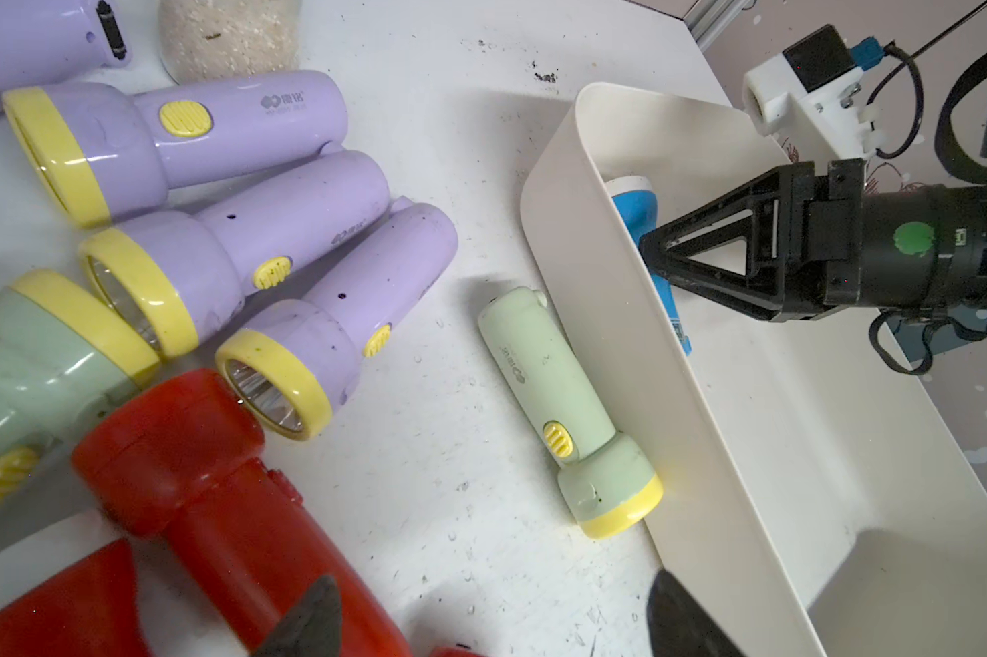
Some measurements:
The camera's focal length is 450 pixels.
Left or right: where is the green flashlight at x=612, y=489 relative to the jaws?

right

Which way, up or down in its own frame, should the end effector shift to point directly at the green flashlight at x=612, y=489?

down

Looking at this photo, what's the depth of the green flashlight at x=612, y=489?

20.7 centimeters

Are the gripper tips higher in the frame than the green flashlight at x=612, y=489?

no

